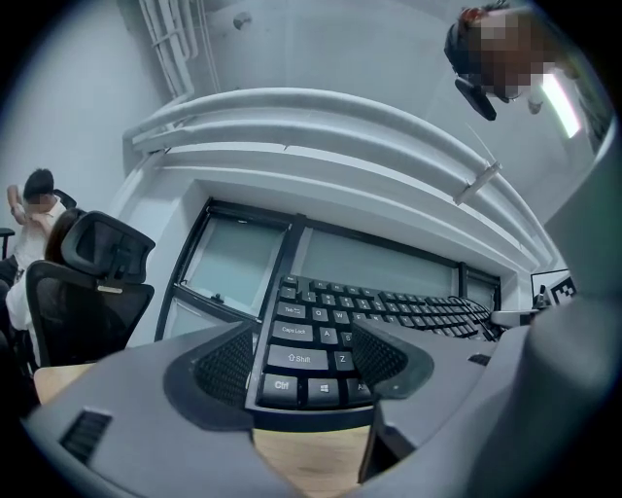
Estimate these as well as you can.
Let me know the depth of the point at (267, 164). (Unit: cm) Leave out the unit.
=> 97.0
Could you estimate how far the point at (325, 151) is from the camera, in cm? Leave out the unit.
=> 75.0
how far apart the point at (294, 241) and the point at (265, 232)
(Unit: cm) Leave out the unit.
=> 29.2
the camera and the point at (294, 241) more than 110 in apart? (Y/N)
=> N
